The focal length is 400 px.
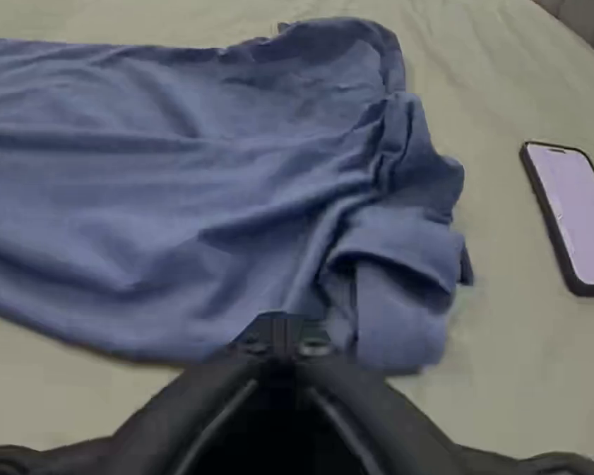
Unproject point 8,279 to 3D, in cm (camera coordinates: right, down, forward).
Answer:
(-15.6, 3.2, 18.5)

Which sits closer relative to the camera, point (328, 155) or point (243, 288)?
point (243, 288)

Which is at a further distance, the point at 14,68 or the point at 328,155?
the point at 14,68

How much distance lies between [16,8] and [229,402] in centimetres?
65.1

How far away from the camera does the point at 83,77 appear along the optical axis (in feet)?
1.039

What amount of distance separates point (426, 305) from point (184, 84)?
261 mm

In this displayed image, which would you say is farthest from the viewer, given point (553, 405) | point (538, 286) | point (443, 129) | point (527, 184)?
point (443, 129)

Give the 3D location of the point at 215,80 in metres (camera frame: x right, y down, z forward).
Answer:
(-0.073, -0.136, 0.328)

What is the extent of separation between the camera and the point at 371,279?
19.2 cm

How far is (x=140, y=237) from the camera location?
0.215m

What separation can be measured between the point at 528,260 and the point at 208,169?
0.739 feet

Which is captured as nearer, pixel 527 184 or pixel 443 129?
pixel 527 184

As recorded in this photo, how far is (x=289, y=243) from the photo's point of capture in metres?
0.213

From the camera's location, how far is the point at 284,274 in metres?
0.202

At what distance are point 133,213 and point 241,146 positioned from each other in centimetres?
8.7

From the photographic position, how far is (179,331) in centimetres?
18.5

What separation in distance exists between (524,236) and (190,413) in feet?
0.874

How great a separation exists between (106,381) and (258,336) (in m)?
0.120

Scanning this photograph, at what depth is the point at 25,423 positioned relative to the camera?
0.152 m

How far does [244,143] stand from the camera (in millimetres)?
271

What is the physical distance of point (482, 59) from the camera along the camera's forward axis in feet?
1.478

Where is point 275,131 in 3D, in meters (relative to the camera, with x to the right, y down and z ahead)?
(-0.016, -0.078, 0.290)

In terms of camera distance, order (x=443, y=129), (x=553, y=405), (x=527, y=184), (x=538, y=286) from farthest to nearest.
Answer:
1. (x=443, y=129)
2. (x=527, y=184)
3. (x=538, y=286)
4. (x=553, y=405)
